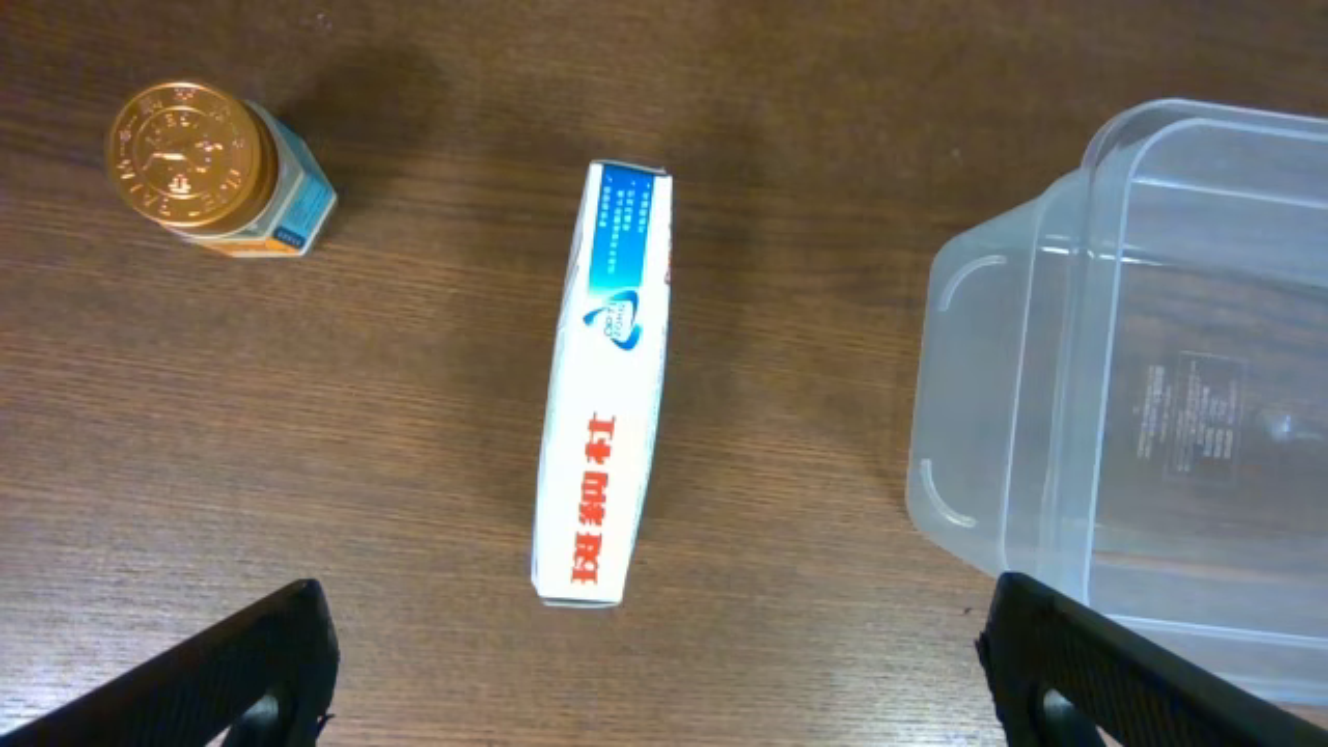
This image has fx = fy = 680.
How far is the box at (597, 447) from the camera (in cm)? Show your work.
Physical span: about 12.1 cm
Edge pixels: (578, 603), (633, 167)
Apparent span = sqrt((633 - 578)^2 + (603 - 167)^2) = 439 px
Depth = focal length * physical span / apparent span = 680 * 12.1 / 439 = 18.7 cm
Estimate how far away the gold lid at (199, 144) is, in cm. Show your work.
Physical span: about 3.7 cm
Edge pixels: (160, 223), (224, 95)
Apparent span = sqrt((224 - 160)^2 + (223 - 95)^2) = 143 px
Depth = focal length * physical span / apparent span = 680 * 3.7 / 143 = 17.6 cm
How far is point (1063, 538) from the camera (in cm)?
14.5
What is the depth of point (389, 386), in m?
0.228
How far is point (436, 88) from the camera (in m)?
0.231
